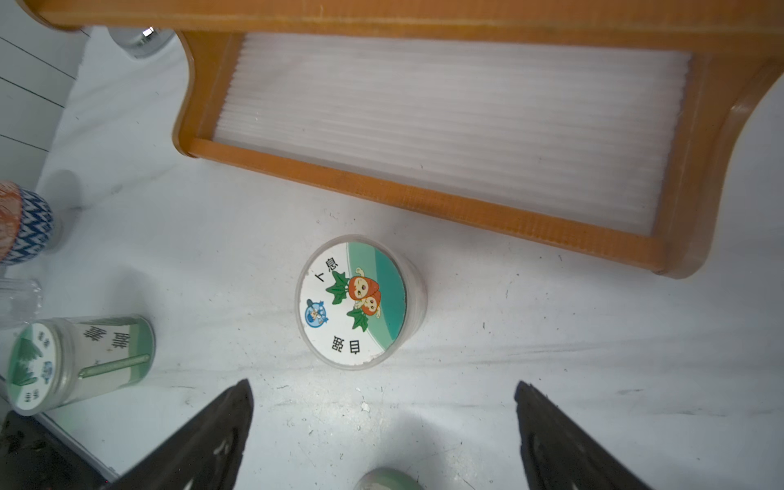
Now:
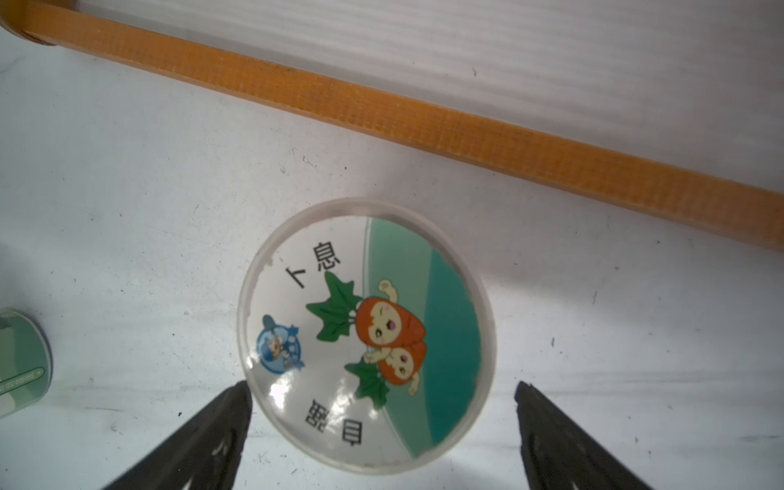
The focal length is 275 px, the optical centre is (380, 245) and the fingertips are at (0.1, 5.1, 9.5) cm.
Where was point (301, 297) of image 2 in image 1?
[323, 286]
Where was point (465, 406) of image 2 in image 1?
[403, 319]
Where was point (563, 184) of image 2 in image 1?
[469, 222]
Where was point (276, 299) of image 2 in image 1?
[311, 290]
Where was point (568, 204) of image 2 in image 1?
[482, 236]
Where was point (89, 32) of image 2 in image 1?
[220, 151]
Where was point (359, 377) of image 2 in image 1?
[353, 317]
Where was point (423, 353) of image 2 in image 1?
[379, 296]
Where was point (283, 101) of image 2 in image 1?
[320, 183]
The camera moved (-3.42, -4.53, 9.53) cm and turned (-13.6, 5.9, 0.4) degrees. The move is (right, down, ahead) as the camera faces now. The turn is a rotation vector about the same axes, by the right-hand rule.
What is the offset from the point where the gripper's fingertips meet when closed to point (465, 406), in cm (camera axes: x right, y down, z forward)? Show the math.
Same point in image 1: (403, 319)
Lens distortion: small
With the camera's turn undone = (403, 319) rotated by (13.6, -5.9, -0.4) degrees = (374, 252)
Disparity in y = 252 − 406 = -154 px
Pixels from centre = 252 − 245 = 7 px
Depth = (focal length × move down − pixels from centre × move ahead) ÷ disparity = (275 × (-4.53) − 7 × 9.53) ÷ (-154) = (-1245.75 − 66.71) ÷ (-154) = -1312.46 ÷ (-154) = 8.5 cm
Right of the camera ≈ 2.6 cm
Down from the camera ≈ 4.7 cm
From the fingertips = (right, down, depth) − fingertips = (2.6, 4.7, 8.5) − (0.1, 5.1, 9.5) = (2.5, -0.4, -1.0) cm
If I closed now, would that point be between the fingertips? maybe
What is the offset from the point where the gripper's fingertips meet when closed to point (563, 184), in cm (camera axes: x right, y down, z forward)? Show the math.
Same point in image 1: (469, 222)
Lens distortion: small
With the camera's turn undone = (469, 222) rotated by (13.6, -5.9, -0.4) degrees = (442, 155)
Disparity in x = 442 − 563 = -121 px
Pixels from centre = 442 − 380 = 62 px
Depth = (focal length × move right − pixels from centre × move ahead) ÷ disparity = (275 × (-3.42) − 62 × 9.53) ÷ (-121) = (-940.5 − 590.86) ÷ (-121) = -1531.36 ÷ (-121) = 12.7 cm
Right of the camera ≈ 8.5 cm
Down from the camera ≈ -2.6 cm
From the fingertips = (right, down, depth) − fingertips = (8.5, -2.6, 12.7) − (0.1, 5.1, 9.5) = (8.4, -7.7, 3.2) cm
If I closed now, would that point be between the fingertips? no
